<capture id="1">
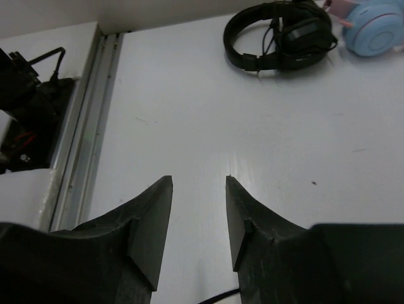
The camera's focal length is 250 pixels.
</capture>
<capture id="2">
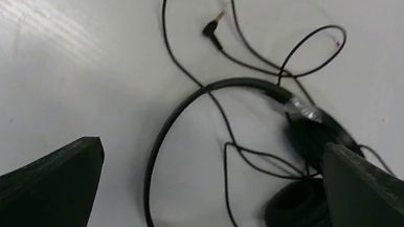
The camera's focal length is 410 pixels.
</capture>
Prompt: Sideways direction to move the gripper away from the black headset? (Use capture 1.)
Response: left

